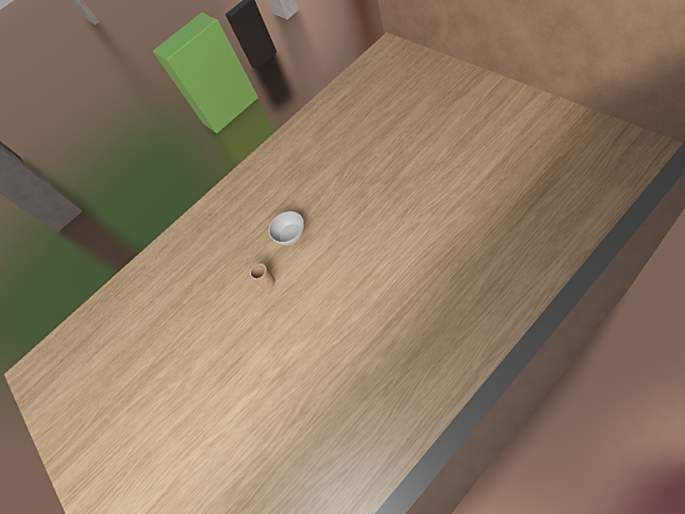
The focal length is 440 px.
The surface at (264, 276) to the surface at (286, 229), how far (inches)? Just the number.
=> 6.0
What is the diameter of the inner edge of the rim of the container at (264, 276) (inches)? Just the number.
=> 1.2
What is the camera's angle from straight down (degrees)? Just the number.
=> 33
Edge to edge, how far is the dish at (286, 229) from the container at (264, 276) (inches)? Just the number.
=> 2.6
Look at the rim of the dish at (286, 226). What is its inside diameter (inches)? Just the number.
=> 3.1
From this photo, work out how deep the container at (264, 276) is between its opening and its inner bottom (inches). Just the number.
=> 1.8
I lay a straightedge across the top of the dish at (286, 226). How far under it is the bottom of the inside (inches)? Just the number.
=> 1.2
